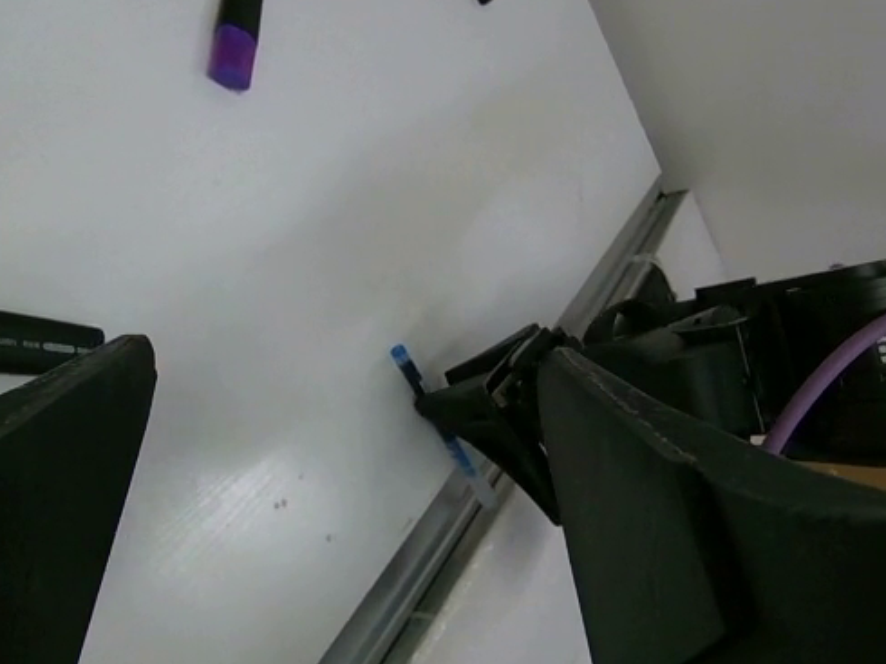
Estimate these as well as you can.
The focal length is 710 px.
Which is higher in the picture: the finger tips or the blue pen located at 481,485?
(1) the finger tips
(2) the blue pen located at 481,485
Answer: 1
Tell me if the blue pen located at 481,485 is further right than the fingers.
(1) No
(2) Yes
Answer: 2
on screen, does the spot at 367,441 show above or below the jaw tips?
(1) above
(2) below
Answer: 2
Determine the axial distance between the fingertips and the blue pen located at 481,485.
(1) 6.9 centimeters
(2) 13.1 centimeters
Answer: 2
